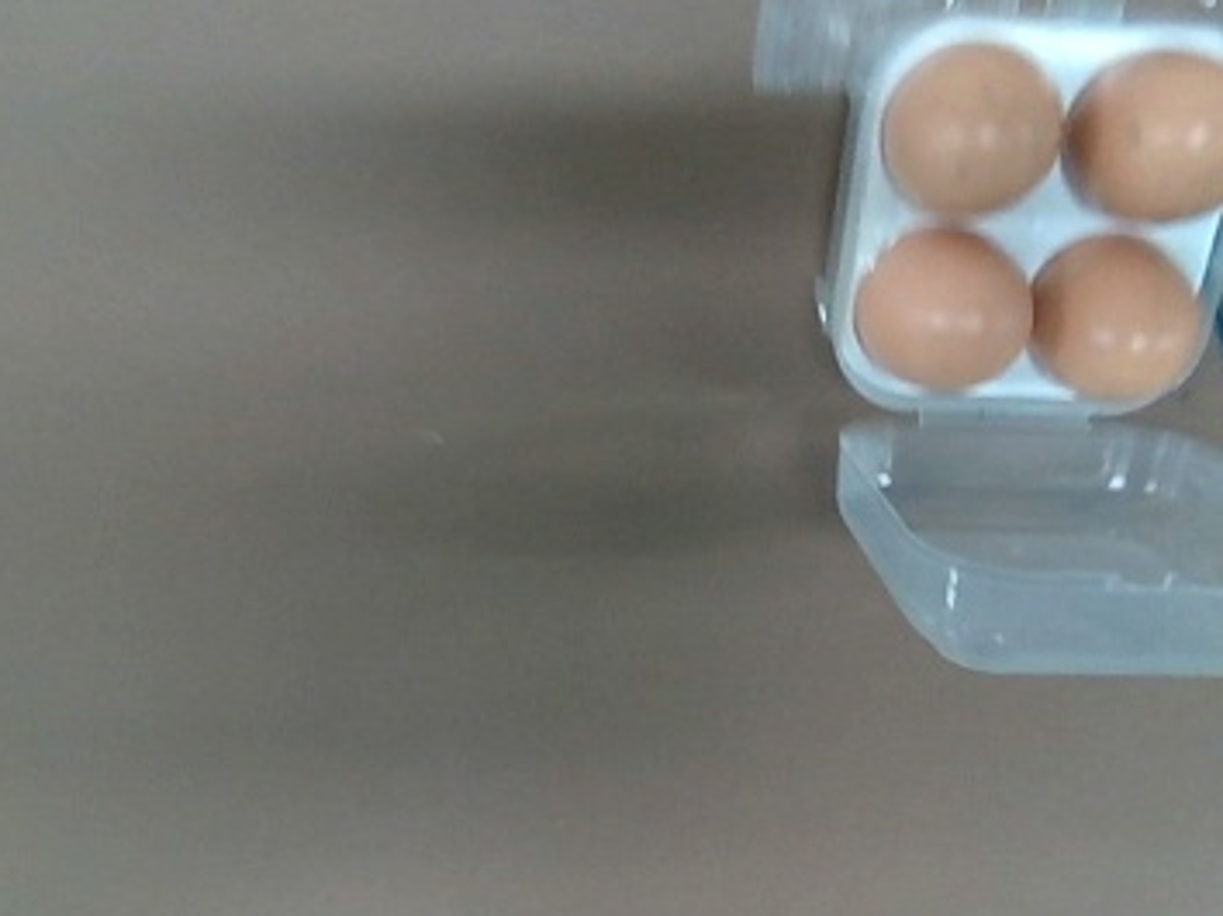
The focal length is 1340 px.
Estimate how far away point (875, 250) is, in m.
0.347
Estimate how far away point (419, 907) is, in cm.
48.5
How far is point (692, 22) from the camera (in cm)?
34.5
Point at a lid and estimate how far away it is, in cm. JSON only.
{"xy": [1038, 544], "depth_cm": 32.6}
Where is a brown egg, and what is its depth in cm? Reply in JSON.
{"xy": [975, 112], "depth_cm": 31.5}
